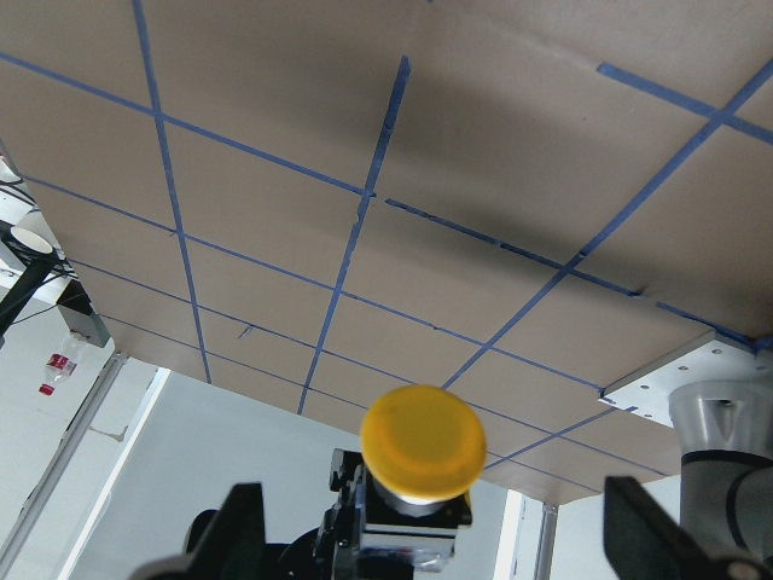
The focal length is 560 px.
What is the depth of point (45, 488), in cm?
131.9
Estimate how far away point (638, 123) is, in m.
0.45
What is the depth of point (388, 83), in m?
0.49
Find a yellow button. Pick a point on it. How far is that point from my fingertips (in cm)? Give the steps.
Where the fingertips would meet: at (430, 492), depth ≈ 16.0 cm
Yellow button: at (423, 435), depth ≈ 17.7 cm
Ahead = object depth - fingertip depth = 17.7 - 16.0 = 1.7 cm
Right of the fingertips ≈ -0.1 cm
Down from the fingertips ≈ -1.2 cm
Straight-line distance = √(ahead² + right² + down²) = √(1.7² + (-0.1)² + (-1.2)²) = 2.1 cm
